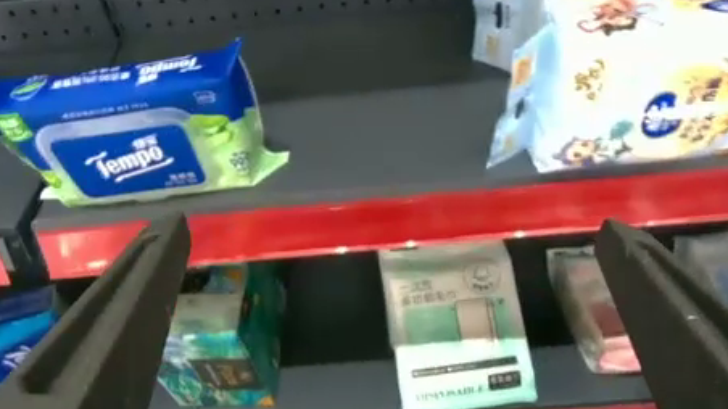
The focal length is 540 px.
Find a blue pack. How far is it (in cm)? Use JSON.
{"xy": [116, 111], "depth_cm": 34.7}
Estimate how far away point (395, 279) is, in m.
0.721
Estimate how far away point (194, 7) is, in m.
0.563
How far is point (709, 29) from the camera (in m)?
0.323
